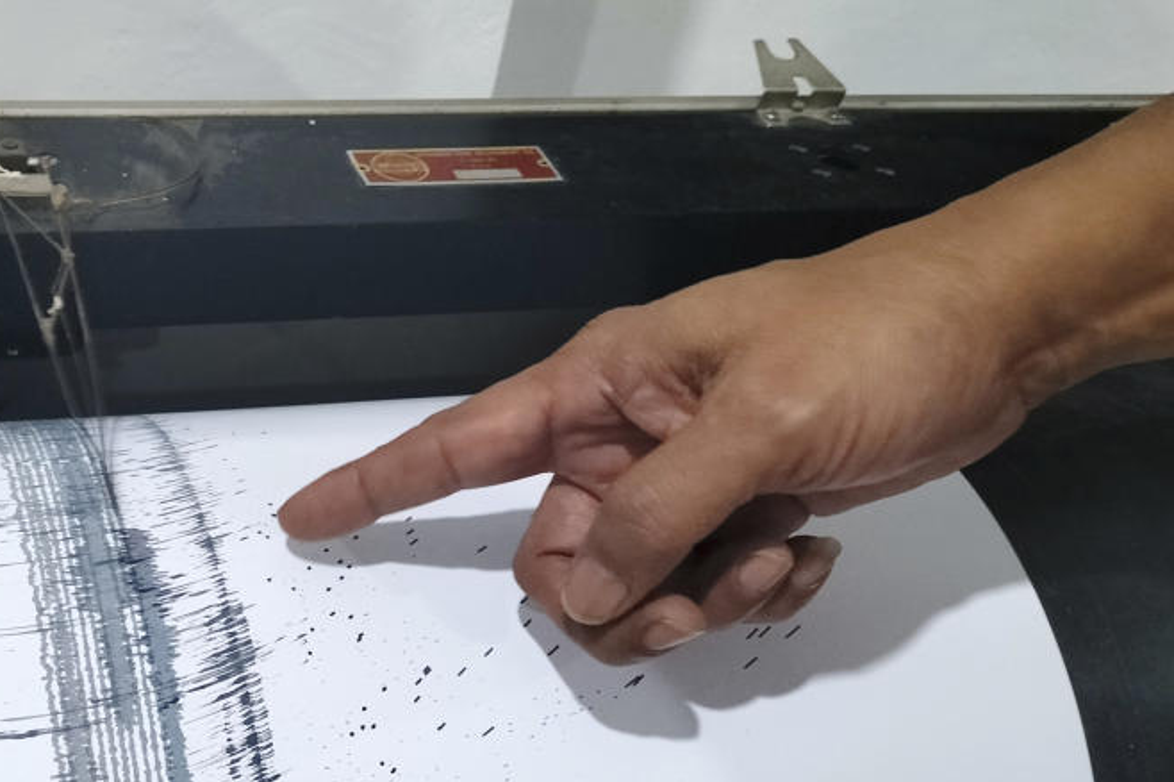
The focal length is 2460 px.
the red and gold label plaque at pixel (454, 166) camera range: 68.7cm.
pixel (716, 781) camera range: 56.2cm.
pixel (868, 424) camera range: 56.1cm.
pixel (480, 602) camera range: 57.9cm.
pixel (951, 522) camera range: 61.4cm.
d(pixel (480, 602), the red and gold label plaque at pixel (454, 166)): 16.1cm.
